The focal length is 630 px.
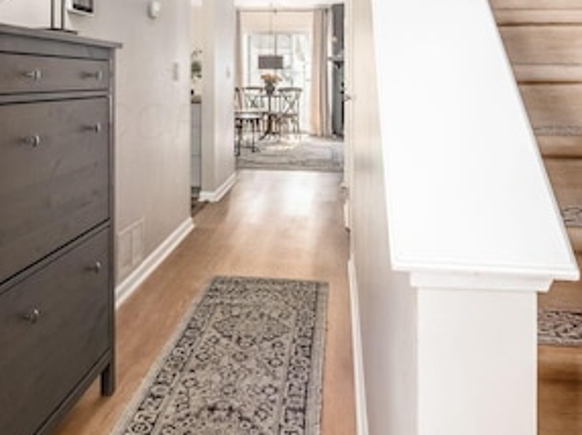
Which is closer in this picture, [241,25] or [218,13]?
[218,13]

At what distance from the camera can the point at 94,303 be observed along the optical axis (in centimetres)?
214

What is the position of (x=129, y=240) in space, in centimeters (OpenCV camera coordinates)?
(-89, 12, 340)

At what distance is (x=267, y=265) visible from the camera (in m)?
4.02

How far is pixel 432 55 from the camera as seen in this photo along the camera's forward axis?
35.9 inches

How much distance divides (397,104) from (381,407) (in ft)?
2.39

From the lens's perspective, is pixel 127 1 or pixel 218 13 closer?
pixel 127 1

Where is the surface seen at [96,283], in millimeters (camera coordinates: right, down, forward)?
(-678, 224, 2159)

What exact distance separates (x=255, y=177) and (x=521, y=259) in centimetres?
685

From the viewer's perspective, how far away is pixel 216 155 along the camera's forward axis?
20.3 ft

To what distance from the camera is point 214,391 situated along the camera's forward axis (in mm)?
2389

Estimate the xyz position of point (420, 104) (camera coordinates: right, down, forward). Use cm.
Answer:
(17, -15, 86)

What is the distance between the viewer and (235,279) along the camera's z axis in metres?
3.69

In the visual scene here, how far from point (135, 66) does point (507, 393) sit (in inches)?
124

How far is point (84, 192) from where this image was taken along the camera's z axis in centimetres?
200

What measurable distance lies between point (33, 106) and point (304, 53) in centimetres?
1255

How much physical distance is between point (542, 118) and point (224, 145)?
494 cm

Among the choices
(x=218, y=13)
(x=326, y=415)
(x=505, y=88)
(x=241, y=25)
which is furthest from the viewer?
(x=241, y=25)

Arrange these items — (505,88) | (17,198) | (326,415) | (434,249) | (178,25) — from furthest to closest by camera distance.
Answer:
1. (178,25)
2. (326,415)
3. (17,198)
4. (505,88)
5. (434,249)

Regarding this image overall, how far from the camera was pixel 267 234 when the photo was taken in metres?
4.82

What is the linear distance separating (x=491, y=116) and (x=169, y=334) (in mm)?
2298

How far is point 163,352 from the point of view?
270 centimetres

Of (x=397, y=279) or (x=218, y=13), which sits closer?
(x=397, y=279)
